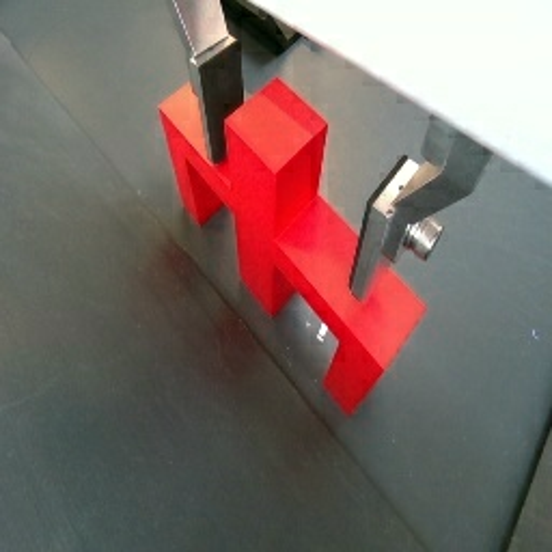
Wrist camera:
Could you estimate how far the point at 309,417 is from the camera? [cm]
17.7 cm.
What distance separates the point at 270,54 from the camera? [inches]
12.3 in.
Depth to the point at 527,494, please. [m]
0.178 m.
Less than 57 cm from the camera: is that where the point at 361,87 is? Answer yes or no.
Yes.
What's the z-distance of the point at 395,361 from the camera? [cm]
20.5 cm.
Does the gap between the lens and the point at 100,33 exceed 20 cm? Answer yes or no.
Yes.
